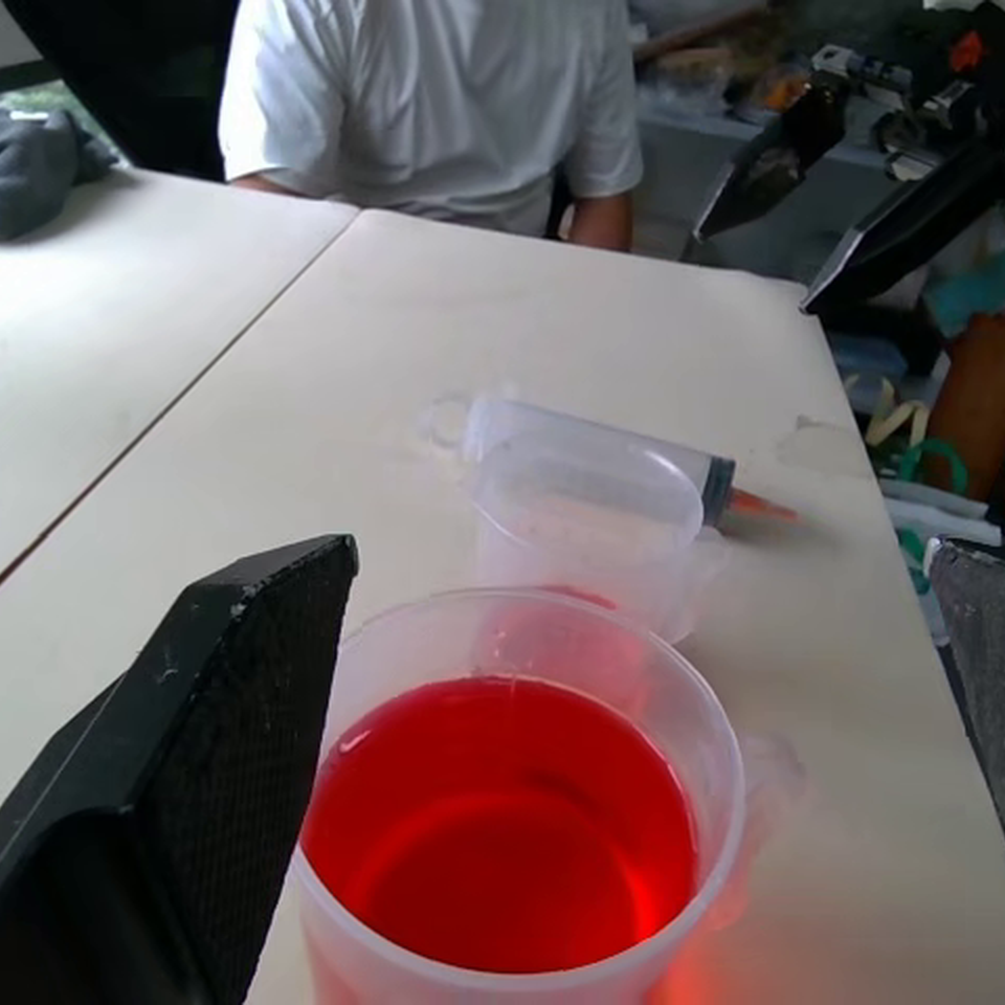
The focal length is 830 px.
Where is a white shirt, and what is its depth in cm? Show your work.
Position in the image: (440, 107)
Endpoints: (218, 125), (637, 125)
Span in the image = 637 - 218 = 419 px
Actual span ≈ 50.8 cm
Distance = focal length * actual span / span in the image = 830 * 50.8 / 419 = 100.6 cm
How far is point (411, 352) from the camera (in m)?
0.50
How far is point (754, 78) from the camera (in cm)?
139.0
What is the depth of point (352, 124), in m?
0.90
